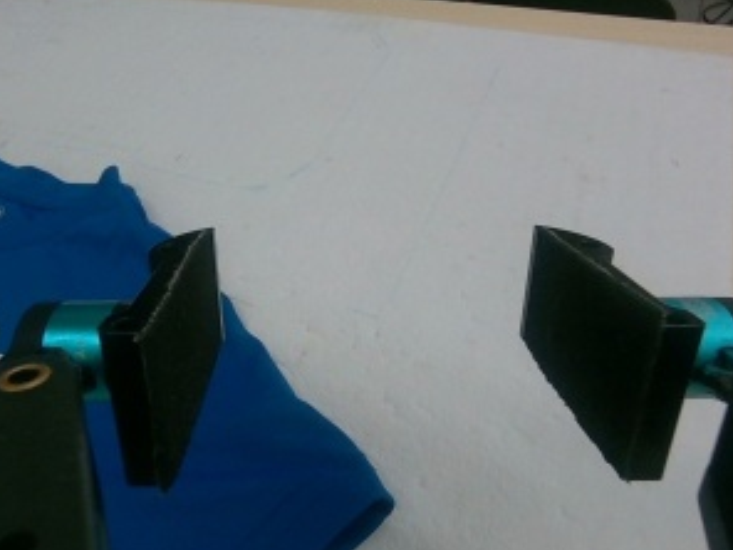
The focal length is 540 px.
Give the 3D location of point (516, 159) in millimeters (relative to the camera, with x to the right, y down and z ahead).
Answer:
(75, -58, 280)

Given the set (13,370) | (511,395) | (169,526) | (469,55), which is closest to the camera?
(13,370)

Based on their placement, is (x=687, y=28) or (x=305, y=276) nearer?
(x=305, y=276)

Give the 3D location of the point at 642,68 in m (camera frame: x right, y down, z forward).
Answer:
(0.161, -0.122, 0.329)

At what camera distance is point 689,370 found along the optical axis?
0.076 meters

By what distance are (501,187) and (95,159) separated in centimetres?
22.7

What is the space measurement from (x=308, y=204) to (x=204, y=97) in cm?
13.2

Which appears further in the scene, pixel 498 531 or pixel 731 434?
pixel 498 531

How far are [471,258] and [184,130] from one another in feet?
0.624

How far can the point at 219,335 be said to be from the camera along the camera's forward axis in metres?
0.107

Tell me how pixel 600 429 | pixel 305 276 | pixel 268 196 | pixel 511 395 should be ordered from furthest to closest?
pixel 268 196 > pixel 305 276 > pixel 511 395 > pixel 600 429

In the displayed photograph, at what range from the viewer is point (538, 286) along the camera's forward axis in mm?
105

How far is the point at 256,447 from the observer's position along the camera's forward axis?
0.177 m

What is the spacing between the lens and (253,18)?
41.0 cm

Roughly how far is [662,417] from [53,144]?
0.347m

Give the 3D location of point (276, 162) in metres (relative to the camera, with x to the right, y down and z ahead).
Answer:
(-0.049, -0.061, 0.289)

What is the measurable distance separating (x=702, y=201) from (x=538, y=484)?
6.25 inches

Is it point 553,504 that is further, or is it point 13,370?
point 553,504

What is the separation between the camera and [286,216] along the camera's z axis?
0.260 metres

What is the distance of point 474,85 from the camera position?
12.88 inches

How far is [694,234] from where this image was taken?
0.790 feet

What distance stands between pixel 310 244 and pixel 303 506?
0.397ft

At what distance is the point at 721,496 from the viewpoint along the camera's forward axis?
0.072 metres
